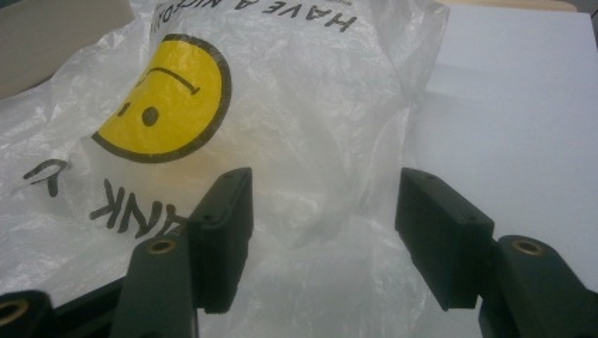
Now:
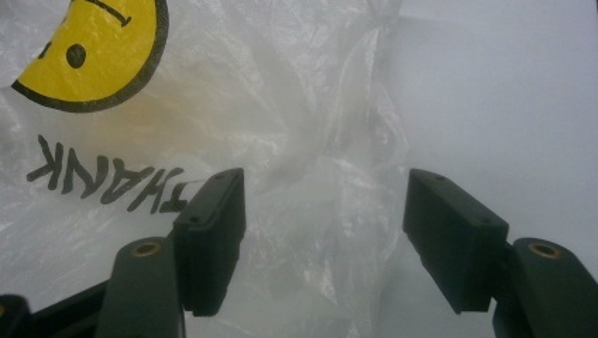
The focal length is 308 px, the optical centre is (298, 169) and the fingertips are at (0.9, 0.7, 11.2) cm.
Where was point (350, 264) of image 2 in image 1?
[382, 320]
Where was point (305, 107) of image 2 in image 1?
[342, 171]
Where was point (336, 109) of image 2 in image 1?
[369, 174]
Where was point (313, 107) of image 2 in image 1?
[349, 171]
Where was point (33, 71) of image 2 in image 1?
[111, 125]
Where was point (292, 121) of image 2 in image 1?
[330, 183]
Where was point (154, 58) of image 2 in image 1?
[216, 122]
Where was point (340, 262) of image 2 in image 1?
[374, 318]
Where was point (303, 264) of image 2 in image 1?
[342, 315]
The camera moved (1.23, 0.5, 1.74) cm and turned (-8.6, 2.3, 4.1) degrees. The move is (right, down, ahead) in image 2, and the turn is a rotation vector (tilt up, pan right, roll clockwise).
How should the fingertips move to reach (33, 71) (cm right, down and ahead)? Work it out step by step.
In image 1: (111, 125)
Lens distortion: small
With the camera's turn undone = (111, 125) rotated by (8.6, -2.3, -4.1) degrees = (83, 90)
Parallax in x = 83 - 33 = 50 px
Pixels from centre = 83 - 298 = -215 px
Depth = (focal length * move right - pixels from centre * move ahead) / parallax = (308 * 1.23 - (-215) * 1.74) / 50 = (378.84 - (-374.1)) / 50 = 752.94 / 50 = 15.1 cm
Right of the camera ≈ -13.2 cm
Down from the camera ≈ -4.9 cm
From the fingertips = (right, down, depth) - fingertips = (-13.2, -4.9, 15.1) - (0.9, 0.7, 11.2) = (-14.1, -5.6, 3.9) cm
Between the fingers? no
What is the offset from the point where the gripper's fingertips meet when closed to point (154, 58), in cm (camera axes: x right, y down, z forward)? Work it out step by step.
In image 1: (216, 122)
Lens distortion: small
With the camera's turn undone = (216, 122) rotated by (8.6, -2.3, -4.1) degrees = (195, 79)
Parallax in x = 195 - 154 = 41 px
Pixels from centre = 195 - 298 = -103 px
Depth = (focal length * move right - pixels from centre * move ahead) / parallax = (308 * 1.23 - (-103) * 1.74) / 41 = (378.84 - (-179.22)) / 41 = 558.06 / 41 = 13.6 cm
Right of the camera = (x - centre x) * depth / focal length = (154 - 298) * 13.6 / 308 = -6.4 cm
Down from the camera = (y - centre y) * depth / focal length = (58 - 169) * 13.6 / 308 = -4.9 cm
From the fingertips = (right, down, depth) - fingertips = (-6.4, -4.9, 13.6) - (0.9, 0.7, 11.2) = (-7.3, -5.6, 2.4) cm
Between the fingers? no
